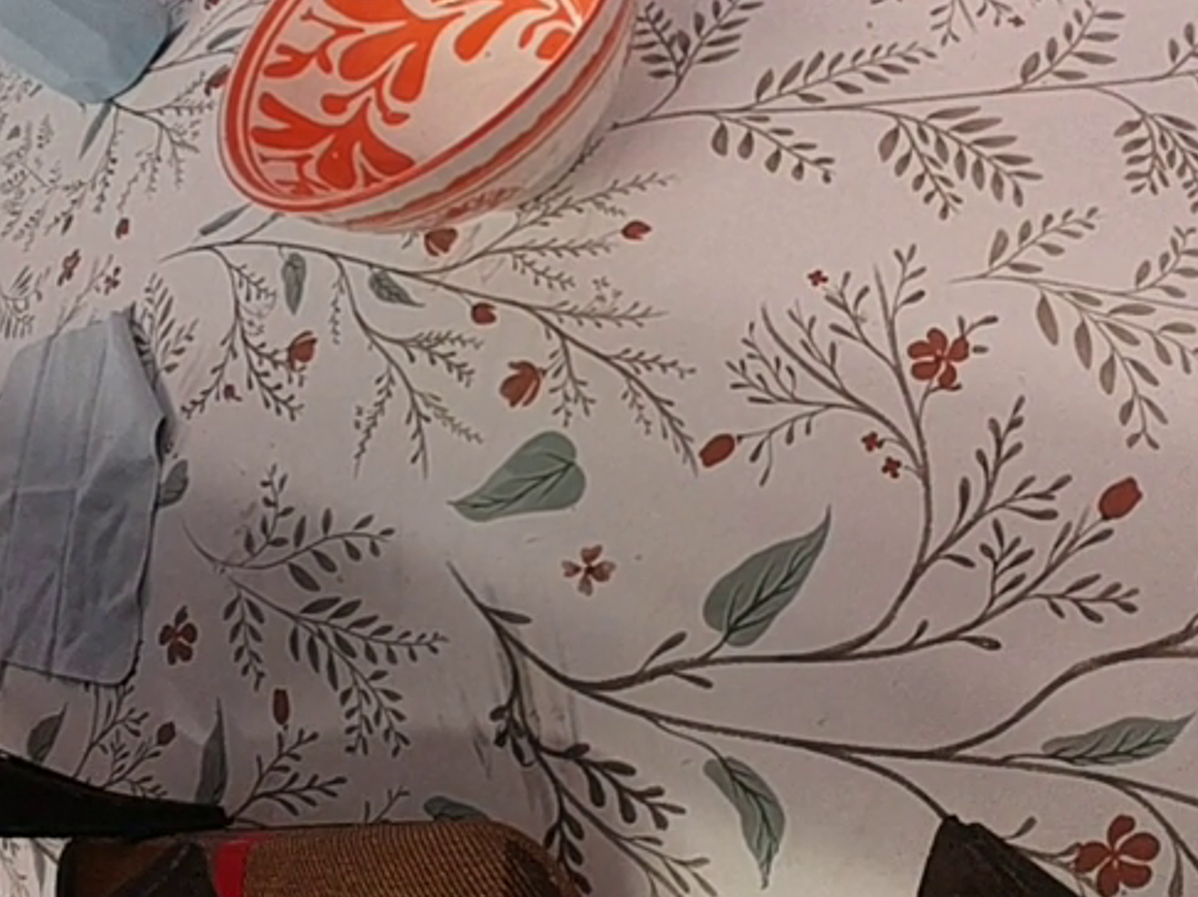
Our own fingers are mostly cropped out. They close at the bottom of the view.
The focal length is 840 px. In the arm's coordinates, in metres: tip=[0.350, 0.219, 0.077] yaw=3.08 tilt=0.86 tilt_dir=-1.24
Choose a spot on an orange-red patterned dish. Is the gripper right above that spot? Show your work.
Orange-red patterned dish: pixel (432, 67)
Where the gripper would land: (721, 830)
Error right in the image ≈ -0.063 m
Error up in the image ≈ 0.203 m
Image right, in the arm's axes = (cos(yaw), sin(yaw)) = (cos(3.08), sin(3.08)) = (-0.998, 0.062)
Image up, in the arm's axes = (-sin(yaw), cos(yaw)) = (-0.062, -0.998)
Move = error right × image right + error up × image up = -0.063 × (-0.998, 0.062) + 0.203 × (-0.062, -0.998) = (0.050, -0.207) m
New position = tip + move = (0.350, 0.219) + (0.050, -0.207) = (0.400, 0.012) m
Length of the move = √(0.050² + (-0.207)²) = 0.213 m
Lined up (within 0.02 m)? 0.213 ≥ 0.02, so no
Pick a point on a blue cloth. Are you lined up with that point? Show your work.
Blue cloth: pixel (60, 528)
Where the gripper would land: (721, 830)
Error right in the image ≈ -0.235 m
Error up in the image ≈ 0.089 m
Image right, in the arm's axes = (cos(yaw), sin(yaw)) = (cos(3.08), sin(3.08)) = (-0.998, 0.062)
Image up, in the arm's axes = (-sin(yaw), cos(yaw)) = (-0.062, -0.998)
Move = error right × image right + error up × image up = -0.235 × (-0.998, 0.062) + 0.089 × (-0.062, -0.998) = (0.229, -0.103) m
New position = tip + move = (0.350, 0.219) + (0.229, -0.103) = (0.579, 0.116) m
Length of the move = √(0.229² + (-0.103)²) = 0.251 m
Lined up (within 0.02 m)? 0.251 ≥ 0.02, so no
